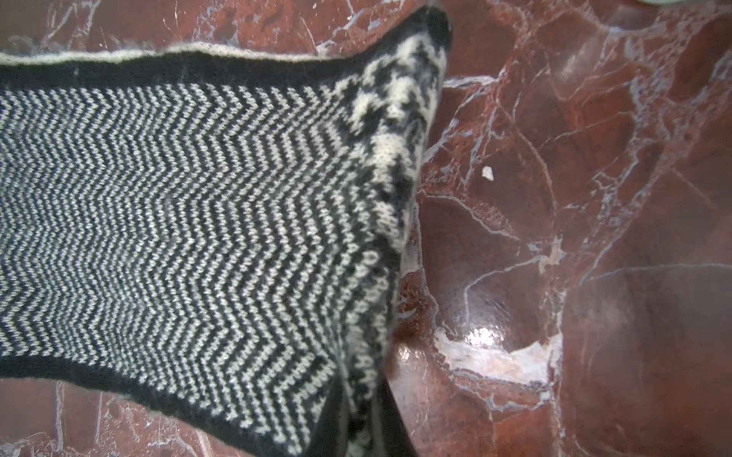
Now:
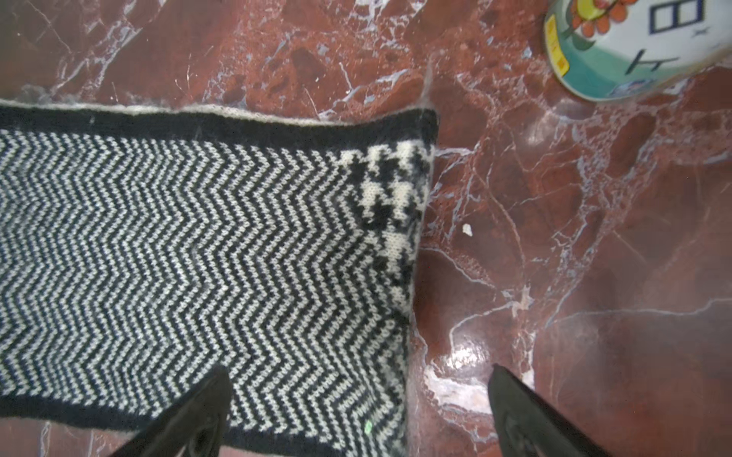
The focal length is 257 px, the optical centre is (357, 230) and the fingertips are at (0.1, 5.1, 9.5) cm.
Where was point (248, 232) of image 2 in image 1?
[225, 177]
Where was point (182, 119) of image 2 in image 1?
[167, 61]
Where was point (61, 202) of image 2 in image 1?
[55, 161]
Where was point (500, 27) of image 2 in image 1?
out of view
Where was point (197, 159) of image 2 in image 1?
[184, 104]
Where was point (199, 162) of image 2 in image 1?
[186, 107]
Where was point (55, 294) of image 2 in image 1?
[53, 256]
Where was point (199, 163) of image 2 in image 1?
[186, 108]
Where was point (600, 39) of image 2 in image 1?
out of view
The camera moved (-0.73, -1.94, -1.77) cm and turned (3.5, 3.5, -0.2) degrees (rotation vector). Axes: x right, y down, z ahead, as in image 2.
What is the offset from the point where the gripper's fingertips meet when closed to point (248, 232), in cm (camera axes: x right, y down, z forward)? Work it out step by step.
In image 1: (225, 177)
Lens distortion: small, but non-square pixels can throw off triangulation
Depth ≈ 17.7 cm
Right of the camera = (x − centre x) × depth / focal length = (248 − 357) × 17.7 / 257 = -7.5 cm
Down from the camera = (y − centre y) × depth / focal length = (232 − 230) × 17.7 / 257 = 0.1 cm
Offset = (right, down, depth) − fingertips = (-7.5, 0.1, 17.7) − (0.1, 5.1, 9.5) = (-7.6, -5.0, 8.2) cm
Would the fingertips close on that exact spot? no
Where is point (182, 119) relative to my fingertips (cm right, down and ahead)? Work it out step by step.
In image 1: (167, 61)
Lens distortion: small
Corrected for the turn = (167, 61) rotated by (-3.5, -3.5, 0.2) degrees = (150, 75)
Shift in y = 75 − 119 = -44 px
Pixels from centre = 75 − 230 = -155 px
Depth = (focal length × move down − pixels from centre × move ahead) / shift = (257 × (-1.94) − (-155) × (-1.77)) / (-44) = (-498.58 − 274.35) / (-44) = -772.93 / (-44) = 17.6 cm
Right of the camera ≈ -12.0 cm
Down from the camera ≈ -7.1 cm
Offset = (right, down, depth) − fingertips = (-12.0, -7.1, 17.6) − (0.1, 5.1, 9.5) = (-12.1, -12.2, 8.1) cm
Would the fingertips close on that exact spot? no
